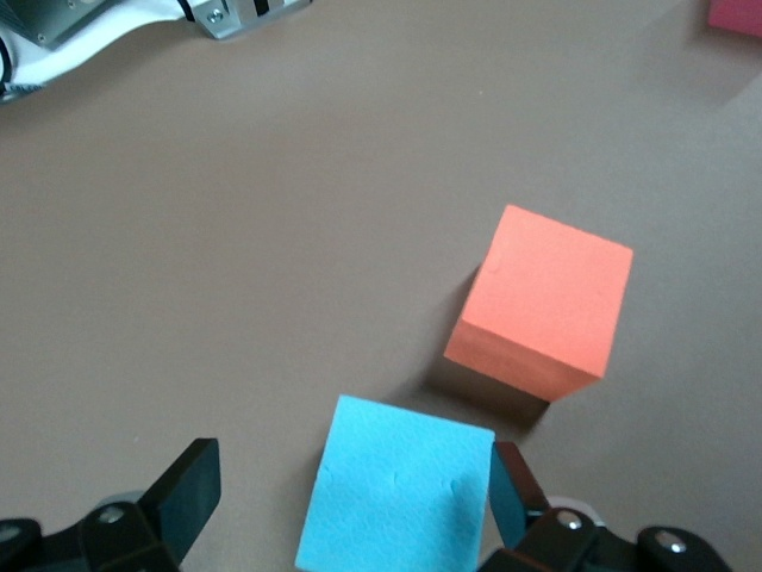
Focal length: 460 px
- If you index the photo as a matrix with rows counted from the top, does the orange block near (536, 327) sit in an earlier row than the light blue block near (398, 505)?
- yes
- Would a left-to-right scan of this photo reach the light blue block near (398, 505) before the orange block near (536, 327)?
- yes
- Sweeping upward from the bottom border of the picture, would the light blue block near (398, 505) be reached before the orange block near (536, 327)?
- yes
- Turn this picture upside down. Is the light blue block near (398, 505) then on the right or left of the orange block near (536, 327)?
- right
